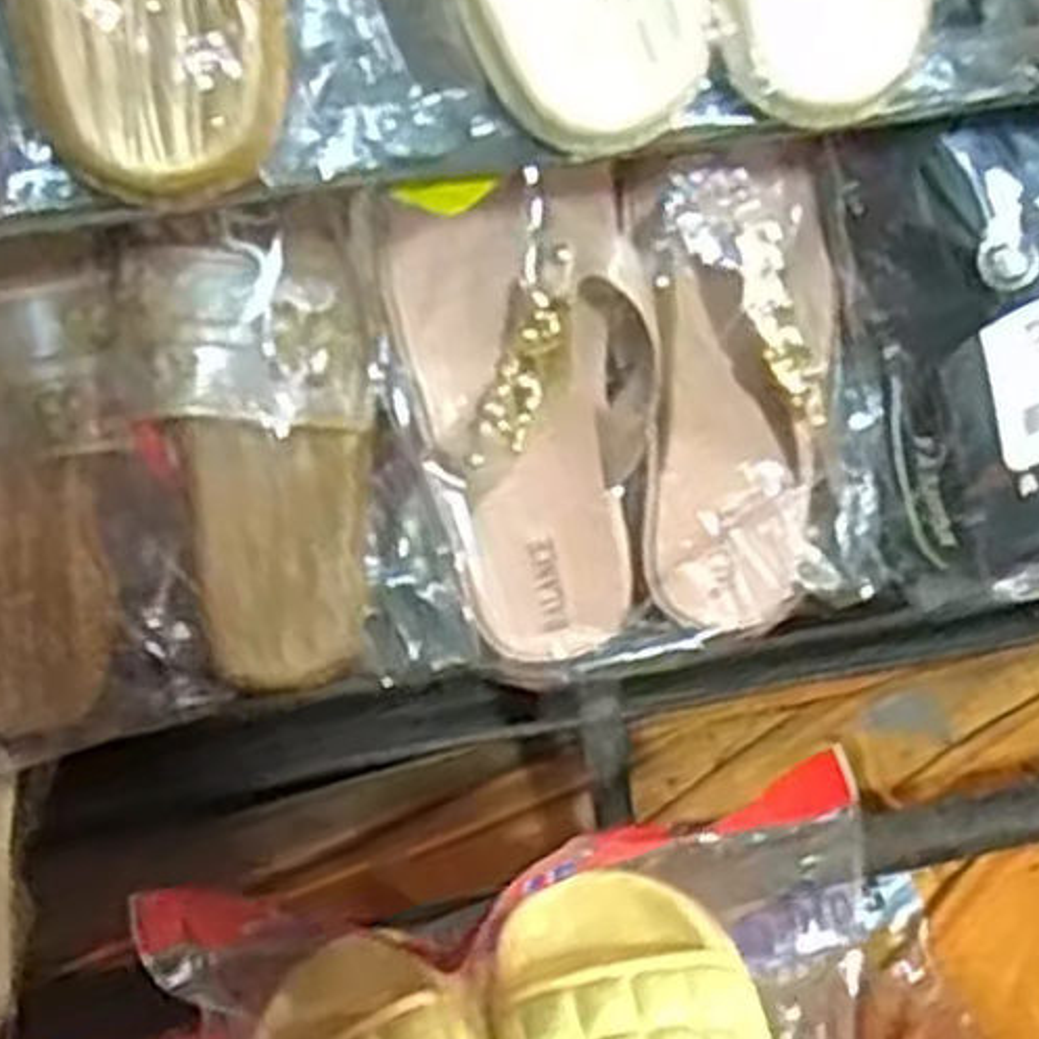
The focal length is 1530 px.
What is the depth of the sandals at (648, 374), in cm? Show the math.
Edge pixels: (591, 166), (652, 656)
Physical span ~ 19.5 cm
Span in pixels = sqrt((652 - 591)**2 + (656 - 166)**2) = 494 px
Distance from the camera = focal length * physical span / span in pixels = 1530 * 19.5 / 494 = 60.4 cm
